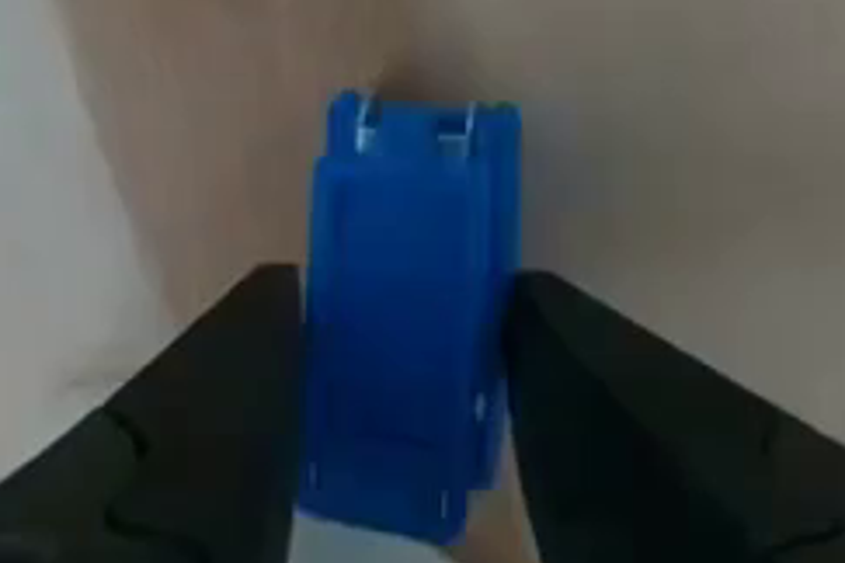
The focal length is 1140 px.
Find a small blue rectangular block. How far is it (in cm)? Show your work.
Position in the image: (412, 234)
Edges: (393, 533), (422, 107)
Size in pixels = √((422 − 393)² + (533 − 107)²) = 427 px
Real size ≈ 3.8 cm
Depth = focal length × real size / size in pixels = 1140 × 3.8 / 427 = 10.1 cm
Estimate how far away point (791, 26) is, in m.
0.098
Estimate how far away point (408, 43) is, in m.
0.110
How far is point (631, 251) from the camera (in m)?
0.111
